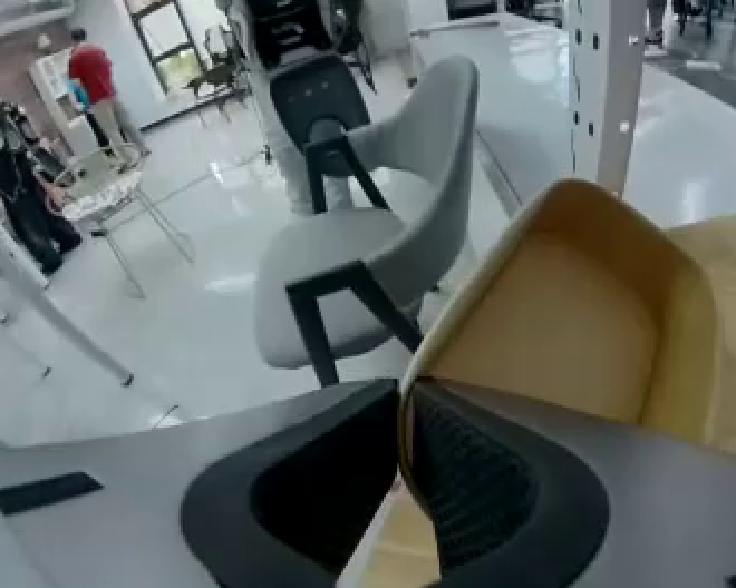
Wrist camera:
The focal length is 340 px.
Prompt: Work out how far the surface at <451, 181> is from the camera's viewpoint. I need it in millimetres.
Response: 435 mm

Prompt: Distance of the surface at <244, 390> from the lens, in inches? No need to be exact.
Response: 48 in

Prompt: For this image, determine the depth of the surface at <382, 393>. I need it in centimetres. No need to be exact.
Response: 10 cm

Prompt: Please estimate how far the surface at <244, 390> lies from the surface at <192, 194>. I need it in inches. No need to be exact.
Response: 70 in

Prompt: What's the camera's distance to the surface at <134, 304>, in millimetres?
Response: 1719 mm

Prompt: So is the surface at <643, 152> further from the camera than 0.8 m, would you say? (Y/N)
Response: N

